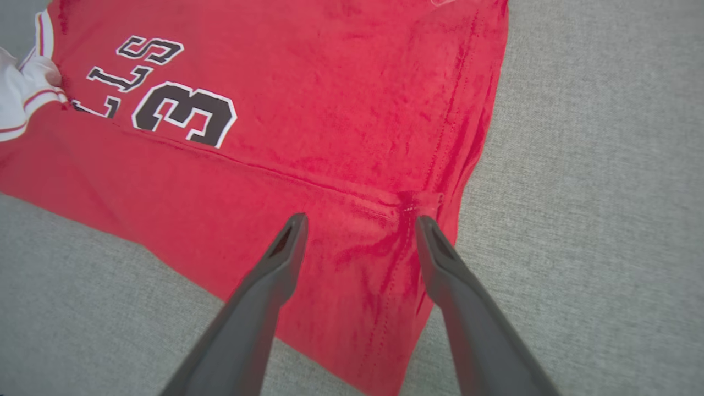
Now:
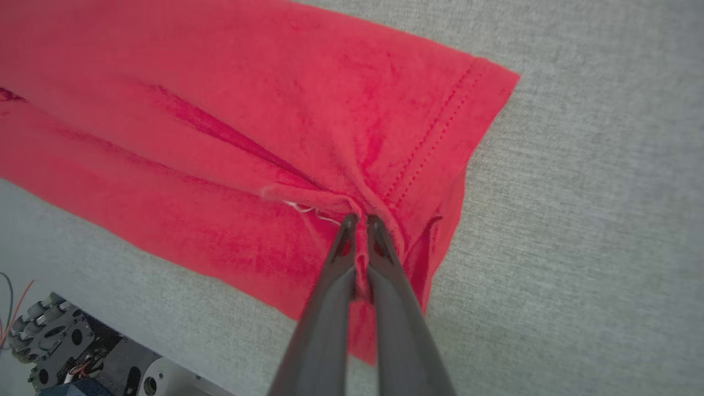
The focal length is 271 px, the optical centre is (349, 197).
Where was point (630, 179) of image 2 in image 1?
[598, 379]
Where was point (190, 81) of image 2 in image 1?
[205, 250]
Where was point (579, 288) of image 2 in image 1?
out of view
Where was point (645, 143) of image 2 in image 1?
[609, 345]
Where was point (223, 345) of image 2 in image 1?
out of view
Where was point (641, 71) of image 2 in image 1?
[602, 277]
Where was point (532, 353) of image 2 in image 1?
out of view
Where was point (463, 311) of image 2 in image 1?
out of view
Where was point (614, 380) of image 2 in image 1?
out of view
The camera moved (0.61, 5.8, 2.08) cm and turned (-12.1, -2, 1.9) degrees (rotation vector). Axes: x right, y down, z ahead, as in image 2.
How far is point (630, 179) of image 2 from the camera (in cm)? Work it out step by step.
In image 1: (598, 379)
Lens distortion: too large to triangulate
Depth by eye: about 10.0 cm
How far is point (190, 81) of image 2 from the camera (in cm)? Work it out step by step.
In image 1: (205, 250)
Lens distortion: small
With the camera's turn undone = (205, 250) rotated by (12.1, 2, -1.9) degrees = (220, 196)
Parallax in y = 196 - 81 = 115 px
Pixels from centre = 196 - 197 = -1 px
Depth = (focal length * move down - pixels from centre * move ahead) / parallax = (271 * 5.8 - (-1) * 2.08) / 115 = (1571.8 - (-2.08)) / 115 = 1573.88 / 115 = 13.7 cm
